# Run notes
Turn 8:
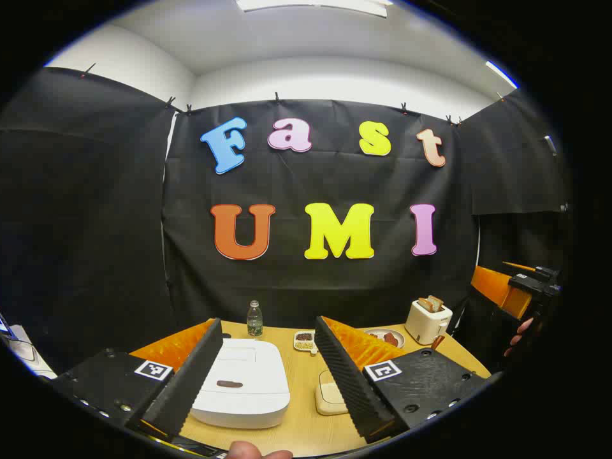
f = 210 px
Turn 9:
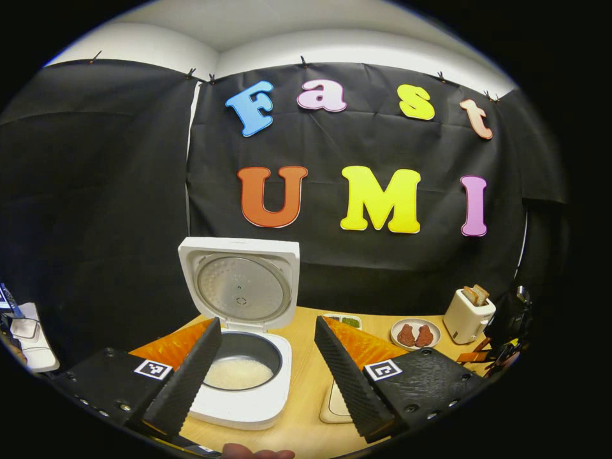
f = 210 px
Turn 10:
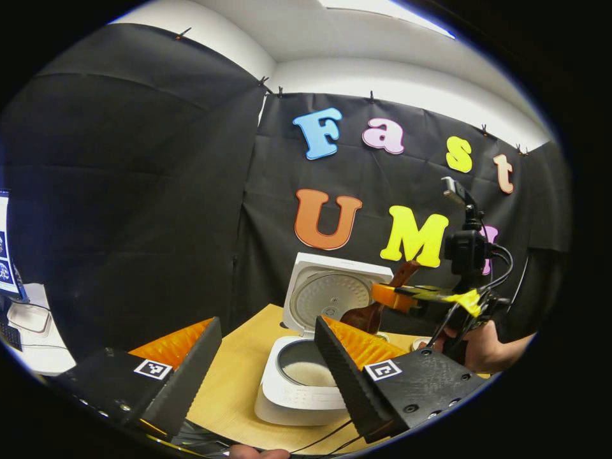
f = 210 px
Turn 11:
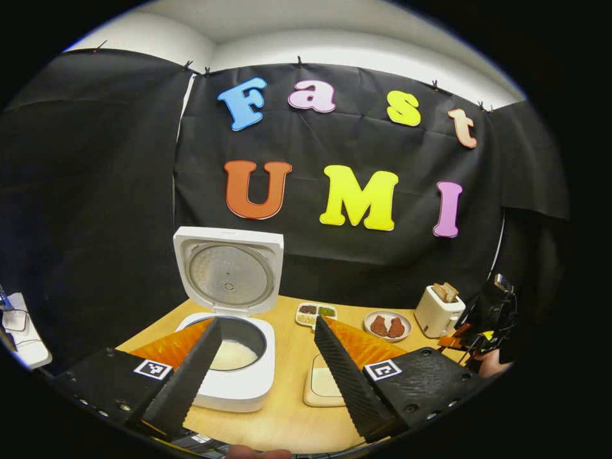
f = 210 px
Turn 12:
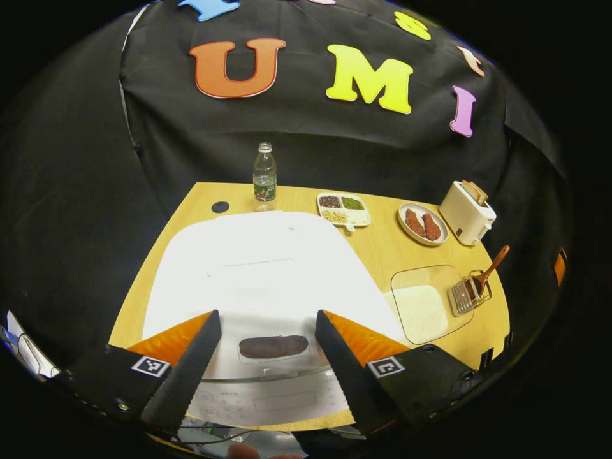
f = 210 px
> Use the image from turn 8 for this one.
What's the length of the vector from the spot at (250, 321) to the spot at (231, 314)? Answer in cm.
I get 31 centimeters.
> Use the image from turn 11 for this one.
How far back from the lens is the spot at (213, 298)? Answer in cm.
It's 41 centimeters away.
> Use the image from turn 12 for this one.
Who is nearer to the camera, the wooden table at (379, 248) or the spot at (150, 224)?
Closer: the wooden table at (379, 248)
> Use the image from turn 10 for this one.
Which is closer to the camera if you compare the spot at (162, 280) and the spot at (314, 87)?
The spot at (162, 280) is the nearer one.
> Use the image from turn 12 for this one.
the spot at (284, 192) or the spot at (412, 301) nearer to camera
The spot at (412, 301), by the look of it.
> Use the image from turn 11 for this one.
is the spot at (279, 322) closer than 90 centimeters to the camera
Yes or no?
yes
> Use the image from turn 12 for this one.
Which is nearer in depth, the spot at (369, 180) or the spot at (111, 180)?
Looks like the spot at (111, 180).
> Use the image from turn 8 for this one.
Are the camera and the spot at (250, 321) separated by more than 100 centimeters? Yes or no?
no
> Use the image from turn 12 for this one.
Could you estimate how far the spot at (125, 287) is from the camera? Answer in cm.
I'd estimate 54 centimeters.
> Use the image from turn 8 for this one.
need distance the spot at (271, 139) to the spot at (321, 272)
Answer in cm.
My estimate is 77 centimeters.
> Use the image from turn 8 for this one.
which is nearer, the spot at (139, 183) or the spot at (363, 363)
Should be the spot at (363, 363).
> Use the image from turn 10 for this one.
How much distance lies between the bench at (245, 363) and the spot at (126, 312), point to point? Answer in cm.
The distance is about 49 centimeters.
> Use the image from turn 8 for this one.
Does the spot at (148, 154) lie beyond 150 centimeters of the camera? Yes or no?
no
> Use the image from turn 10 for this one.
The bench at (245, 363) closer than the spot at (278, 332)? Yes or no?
yes
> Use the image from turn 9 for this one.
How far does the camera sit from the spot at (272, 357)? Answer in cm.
Estimated at 33 centimeters.
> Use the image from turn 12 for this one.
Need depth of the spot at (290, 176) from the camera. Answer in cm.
The camera is 70 centimeters from the spot at (290, 176).
